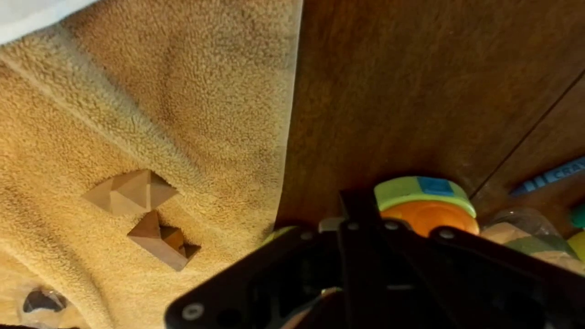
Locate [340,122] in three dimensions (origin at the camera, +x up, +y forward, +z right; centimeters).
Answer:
(2.7, 20.3, 2.8)

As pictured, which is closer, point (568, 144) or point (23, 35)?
point (23, 35)

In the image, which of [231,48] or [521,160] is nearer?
[231,48]

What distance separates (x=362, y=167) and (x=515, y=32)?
0.11 meters

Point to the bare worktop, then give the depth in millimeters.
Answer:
(411, 91), 189 millimeters

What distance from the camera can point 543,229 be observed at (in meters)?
0.26

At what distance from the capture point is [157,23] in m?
0.15

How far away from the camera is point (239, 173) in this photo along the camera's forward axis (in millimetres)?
225

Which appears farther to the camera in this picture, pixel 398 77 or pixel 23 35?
pixel 398 77

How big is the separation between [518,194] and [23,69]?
12.25 inches

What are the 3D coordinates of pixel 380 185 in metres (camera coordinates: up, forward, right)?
(-0.013, 0.241, 0.061)

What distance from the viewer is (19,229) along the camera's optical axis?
23.8 centimetres

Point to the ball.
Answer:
(277, 234)

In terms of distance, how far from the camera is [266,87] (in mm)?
180

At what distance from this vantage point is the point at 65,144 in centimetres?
20.2

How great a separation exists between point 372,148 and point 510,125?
0.278ft

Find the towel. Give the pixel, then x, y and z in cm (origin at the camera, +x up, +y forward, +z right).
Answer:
(229, 114), at (2.9, 18.9, -3.7)

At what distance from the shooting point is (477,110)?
0.20 meters

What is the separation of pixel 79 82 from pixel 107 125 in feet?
0.08

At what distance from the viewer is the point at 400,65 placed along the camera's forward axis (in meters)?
0.18
